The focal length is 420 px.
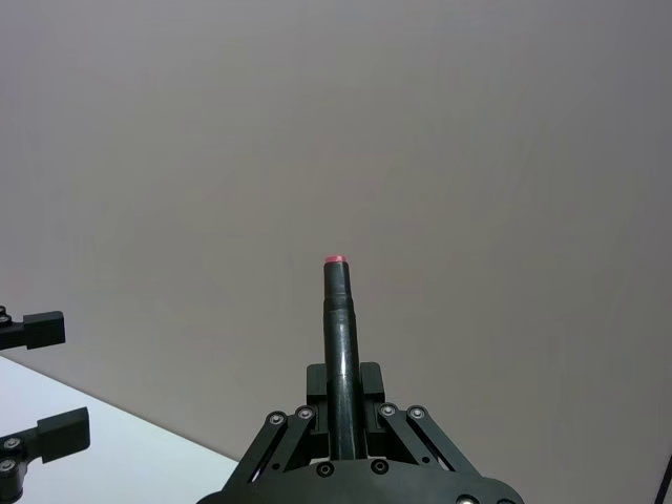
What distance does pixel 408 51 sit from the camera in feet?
0.924

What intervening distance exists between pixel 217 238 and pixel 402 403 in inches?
8.27

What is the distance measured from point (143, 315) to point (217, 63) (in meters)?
0.254

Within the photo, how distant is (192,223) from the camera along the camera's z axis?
1.235 feet

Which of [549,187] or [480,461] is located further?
[480,461]

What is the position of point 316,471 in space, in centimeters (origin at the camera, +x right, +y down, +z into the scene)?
(-0.4, 5.2, 9.8)

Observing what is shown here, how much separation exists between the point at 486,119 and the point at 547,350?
16.0cm

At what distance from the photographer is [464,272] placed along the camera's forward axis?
291mm

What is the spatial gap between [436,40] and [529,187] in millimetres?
115

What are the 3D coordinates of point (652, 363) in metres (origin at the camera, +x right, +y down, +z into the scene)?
(0.199, 0.069, 0.255)

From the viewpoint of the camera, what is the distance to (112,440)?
387 millimetres

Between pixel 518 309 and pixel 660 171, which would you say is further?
pixel 518 309

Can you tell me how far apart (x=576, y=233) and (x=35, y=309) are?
21.91 inches

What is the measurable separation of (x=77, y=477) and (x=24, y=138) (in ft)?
1.138

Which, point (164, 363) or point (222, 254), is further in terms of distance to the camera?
point (164, 363)

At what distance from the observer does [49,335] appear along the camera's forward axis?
0.227m

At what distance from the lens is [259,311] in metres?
0.364

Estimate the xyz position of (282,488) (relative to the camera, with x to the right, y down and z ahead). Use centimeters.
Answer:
(-1.2, 5.4, 9.4)

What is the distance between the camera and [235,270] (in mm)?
367

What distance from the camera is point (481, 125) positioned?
0.271m

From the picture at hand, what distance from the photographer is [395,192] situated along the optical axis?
30.1 cm

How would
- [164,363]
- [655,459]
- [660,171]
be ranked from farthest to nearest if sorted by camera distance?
[164,363], [655,459], [660,171]

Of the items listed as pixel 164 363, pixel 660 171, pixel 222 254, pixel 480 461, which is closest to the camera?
pixel 660 171
